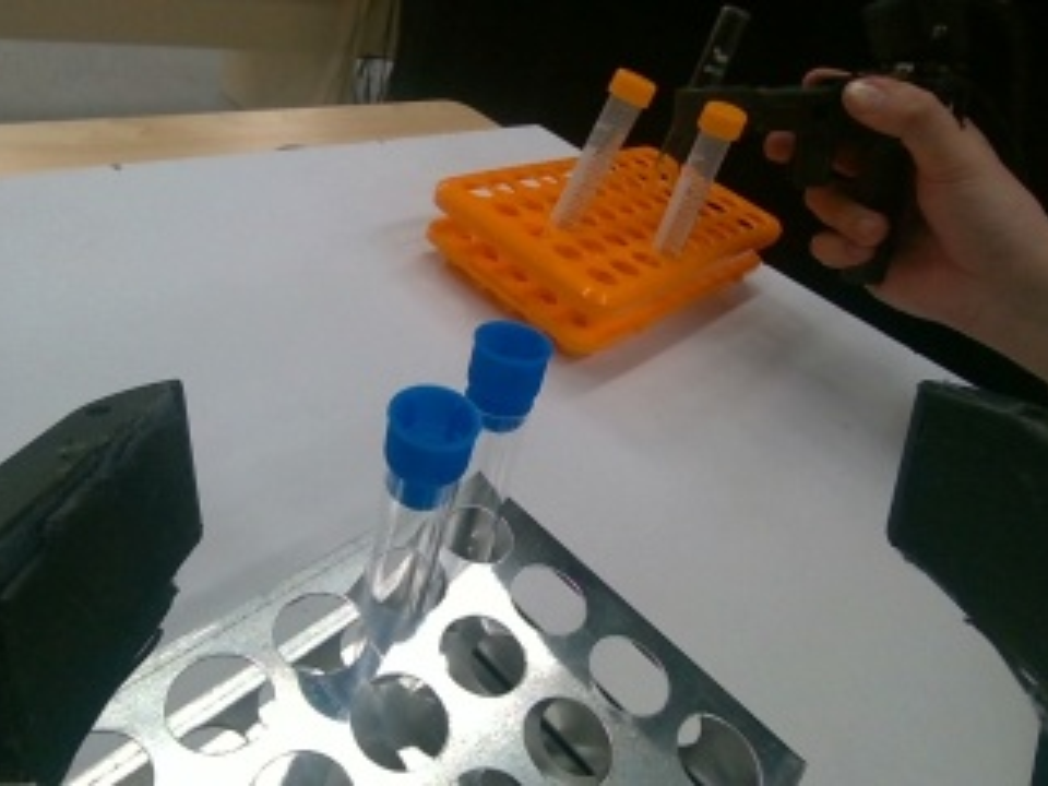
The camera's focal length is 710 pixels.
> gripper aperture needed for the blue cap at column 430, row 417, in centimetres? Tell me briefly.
For the blue cap at column 430, row 417, the width is 1.5 cm.
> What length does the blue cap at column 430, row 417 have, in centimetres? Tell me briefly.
The length of the blue cap at column 430, row 417 is about 2.3 cm.
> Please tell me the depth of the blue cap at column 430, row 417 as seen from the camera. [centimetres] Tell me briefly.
The camera is separated from the blue cap at column 430, row 417 by 12.7 cm.
